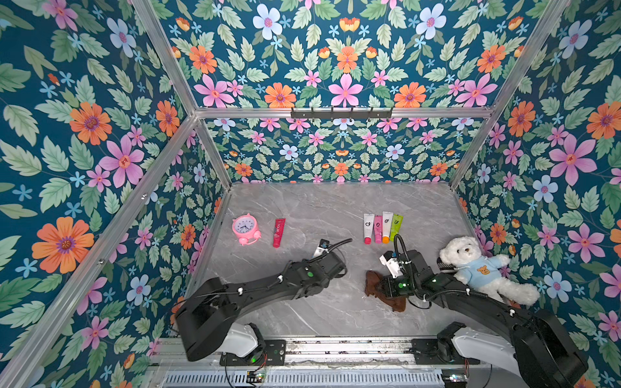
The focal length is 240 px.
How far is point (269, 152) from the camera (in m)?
1.107
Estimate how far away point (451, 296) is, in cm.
57.5
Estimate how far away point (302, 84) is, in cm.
86.9
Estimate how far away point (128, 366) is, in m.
0.664
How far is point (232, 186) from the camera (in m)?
1.245
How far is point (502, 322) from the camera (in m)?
0.472
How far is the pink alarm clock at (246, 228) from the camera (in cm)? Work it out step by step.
Actual span: about 10.7 cm
Endpoints: (234, 234), (258, 223)
Span in the image = sqrt((258 - 234)^2 + (234 - 223)^2) = 26 px
Depth = focal length * actual span / span in the image = 240 * 10.7 / 26 = 98.8 cm
